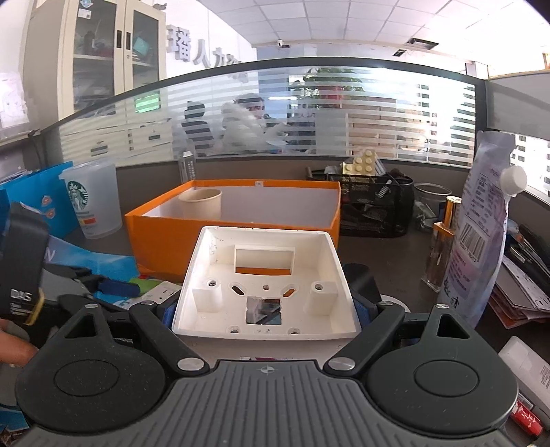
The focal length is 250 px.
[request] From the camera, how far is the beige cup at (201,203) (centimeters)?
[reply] 38.5 cm
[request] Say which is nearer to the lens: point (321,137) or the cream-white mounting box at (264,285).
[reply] the cream-white mounting box at (264,285)
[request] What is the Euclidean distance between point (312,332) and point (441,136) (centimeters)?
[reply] 53.8 cm
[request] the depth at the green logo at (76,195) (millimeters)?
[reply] 460 mm
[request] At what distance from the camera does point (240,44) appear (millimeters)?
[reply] 3449 mm
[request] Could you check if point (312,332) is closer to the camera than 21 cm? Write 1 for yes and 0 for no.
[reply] 1
